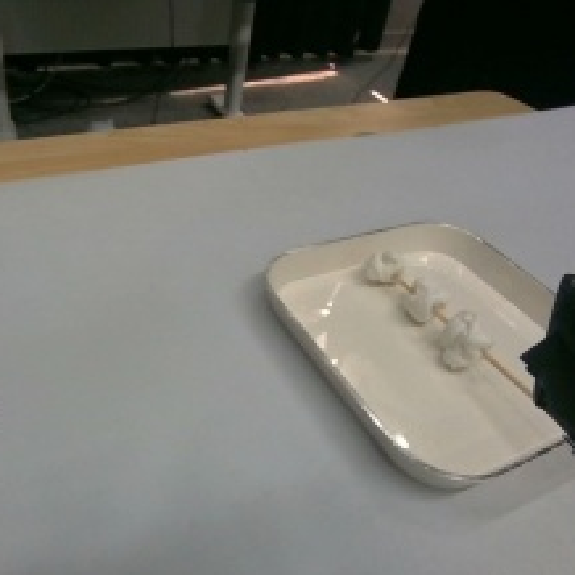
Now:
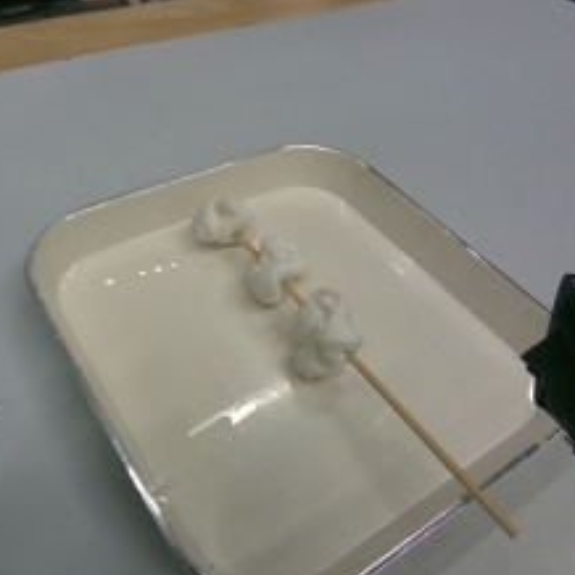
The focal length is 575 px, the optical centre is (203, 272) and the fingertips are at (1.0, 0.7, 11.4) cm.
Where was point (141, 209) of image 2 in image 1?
[328, 255]
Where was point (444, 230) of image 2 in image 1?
[539, 285]
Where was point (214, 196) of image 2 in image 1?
[379, 249]
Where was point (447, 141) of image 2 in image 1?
[535, 229]
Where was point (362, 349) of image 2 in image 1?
[493, 349]
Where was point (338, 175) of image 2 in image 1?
[460, 245]
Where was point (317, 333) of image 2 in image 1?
[462, 337]
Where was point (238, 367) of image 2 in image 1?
[403, 360]
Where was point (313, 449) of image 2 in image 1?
[460, 411]
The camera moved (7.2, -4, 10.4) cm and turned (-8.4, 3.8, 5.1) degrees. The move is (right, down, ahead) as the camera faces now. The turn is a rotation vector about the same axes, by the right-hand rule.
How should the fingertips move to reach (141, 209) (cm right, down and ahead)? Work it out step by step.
Match in image 1: (328, 255)
Lens distortion: small
Without the rotation = (328, 255) rotated by (8.4, -3.8, -5.1) degrees = (285, 161)
Parallax in x = 285 - 141 = 144 px
Pixels from centre = 285 - 203 = 82 px
Depth = (focal length * move right - pixels from centre * move ahead) / parallax = (575 * 7.2 - 82 * 10.4) / 144 = (4140 - 852.8) / 144 = 3287.2 / 144 = 22.8 cm
Right of the camera = (x - centre x) * depth / focal length = (141 - 203) * 22.8 / 575 = -2.5 cm
Down from the camera = (y - centre y) * depth / focal length = (209 - 272) * 22.8 / 575 = -2.5 cm
Offset = (right, down, depth) - fingertips = (-2.5, -2.5, 22.8) - (1.0, 0.7, 11.4) = (-3.5, -3.2, 11.4) cm
Would the fingertips close on that exact spot? no
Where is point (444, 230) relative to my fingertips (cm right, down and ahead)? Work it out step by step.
Match in image 1: (539, 285)
Lens distortion: small
Without the rotation = (539, 285) rotated by (8.4, -3.8, -5.1) degrees = (489, 174)
Parallax in y = 174 - 230 = -56 px
Pixels from centre = 174 - 272 = -98 px
Depth = (focal length * move down - pixels from centre * move ahead) / parallax = (575 * (-4) - (-98) * 10.4) / (-56) = (-2300 - (-1019.2)) / (-56) = -1280.8 / (-56) = 22.9 cm
Right of the camera = (x - centre x) * depth / focal length = (444 - 203) * 22.9 / 575 = 9.6 cm
Down from the camera = (y - centre y) * depth / focal length = (230 - 272) * 22.9 / 575 = -1.7 cm
Offset = (right, down, depth) - fingertips = (9.6, -1.7, 22.9) - (1.0, 0.7, 11.4) = (8.6, -2.4, 11.5) cm
Would the fingertips close on that exact spot? no
